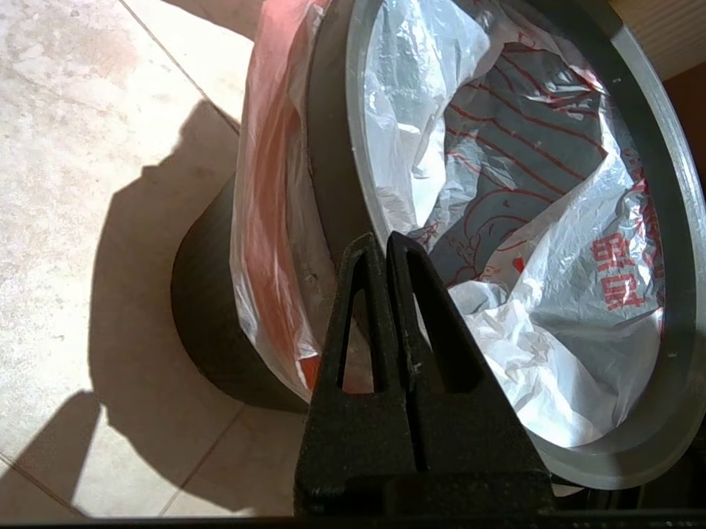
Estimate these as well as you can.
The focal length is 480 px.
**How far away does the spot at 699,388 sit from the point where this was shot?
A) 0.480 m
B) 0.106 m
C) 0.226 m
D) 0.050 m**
C

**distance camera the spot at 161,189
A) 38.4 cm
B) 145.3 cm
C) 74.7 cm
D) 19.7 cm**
A

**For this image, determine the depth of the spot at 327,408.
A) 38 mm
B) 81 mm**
B

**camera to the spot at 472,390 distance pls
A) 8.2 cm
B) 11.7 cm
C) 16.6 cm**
A

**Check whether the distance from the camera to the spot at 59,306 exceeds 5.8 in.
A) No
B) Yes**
B

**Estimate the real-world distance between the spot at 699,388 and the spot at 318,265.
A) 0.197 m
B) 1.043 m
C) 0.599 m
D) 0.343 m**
A

